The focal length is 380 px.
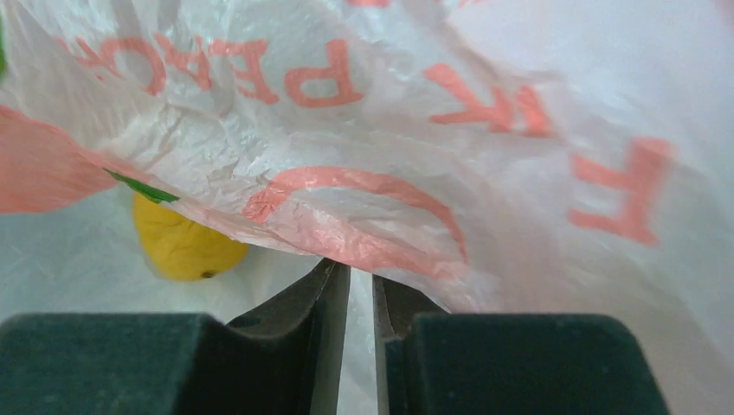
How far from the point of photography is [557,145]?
164 mm

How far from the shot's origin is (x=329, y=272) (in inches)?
4.35

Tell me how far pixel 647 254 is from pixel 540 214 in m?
0.048

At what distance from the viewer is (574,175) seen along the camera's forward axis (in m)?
0.163

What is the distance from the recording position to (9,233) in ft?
1.048

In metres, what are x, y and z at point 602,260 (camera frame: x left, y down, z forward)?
(-0.098, 0.024, 0.160)

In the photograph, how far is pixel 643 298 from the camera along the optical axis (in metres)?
0.157

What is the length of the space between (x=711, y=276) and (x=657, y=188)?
4.0 centimetres

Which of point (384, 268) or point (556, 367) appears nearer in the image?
point (556, 367)

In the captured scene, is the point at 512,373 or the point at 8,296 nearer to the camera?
the point at 512,373

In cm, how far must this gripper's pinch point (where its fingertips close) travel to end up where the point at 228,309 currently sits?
14.8

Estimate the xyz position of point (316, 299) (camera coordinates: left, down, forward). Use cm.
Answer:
(1.4, 2.2, 8.9)

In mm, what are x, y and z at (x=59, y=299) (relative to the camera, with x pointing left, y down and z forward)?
(253, 75, 299)

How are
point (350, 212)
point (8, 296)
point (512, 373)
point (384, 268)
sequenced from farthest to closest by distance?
1. point (8, 296)
2. point (350, 212)
3. point (384, 268)
4. point (512, 373)

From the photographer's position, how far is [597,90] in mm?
161

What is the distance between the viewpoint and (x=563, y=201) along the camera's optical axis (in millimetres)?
162

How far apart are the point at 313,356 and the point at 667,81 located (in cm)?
17.7

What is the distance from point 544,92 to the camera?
6.38 inches

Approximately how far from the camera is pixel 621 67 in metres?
0.160

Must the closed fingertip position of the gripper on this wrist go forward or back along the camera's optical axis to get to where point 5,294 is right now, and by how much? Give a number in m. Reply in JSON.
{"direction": "forward", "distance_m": 0.160}

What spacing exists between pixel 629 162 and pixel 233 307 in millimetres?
241

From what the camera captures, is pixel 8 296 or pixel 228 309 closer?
pixel 228 309

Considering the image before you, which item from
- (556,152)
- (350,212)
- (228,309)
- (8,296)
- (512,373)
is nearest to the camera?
(512,373)

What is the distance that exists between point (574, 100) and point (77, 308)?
0.369 meters

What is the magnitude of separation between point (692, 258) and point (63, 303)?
41.0 cm

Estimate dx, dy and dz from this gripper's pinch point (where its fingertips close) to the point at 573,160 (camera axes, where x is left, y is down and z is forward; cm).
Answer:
(-9.3, -3.9, 1.4)

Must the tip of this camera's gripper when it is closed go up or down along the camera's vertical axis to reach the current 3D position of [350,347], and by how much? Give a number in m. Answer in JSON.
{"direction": "down", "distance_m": 0.065}
